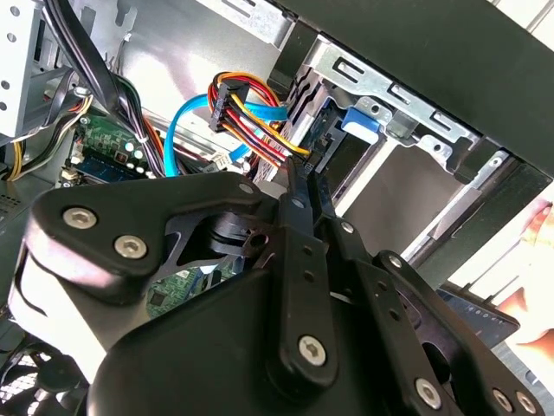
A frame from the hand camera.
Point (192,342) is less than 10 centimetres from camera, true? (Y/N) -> Y
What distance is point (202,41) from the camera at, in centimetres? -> Approx. 27.8 centimetres
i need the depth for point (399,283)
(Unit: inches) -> Approx. 4.2 inches
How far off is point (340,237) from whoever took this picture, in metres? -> Approx. 0.115 metres
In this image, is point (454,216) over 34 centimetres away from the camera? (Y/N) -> N
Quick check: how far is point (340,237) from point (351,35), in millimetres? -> Approx. 72 millimetres
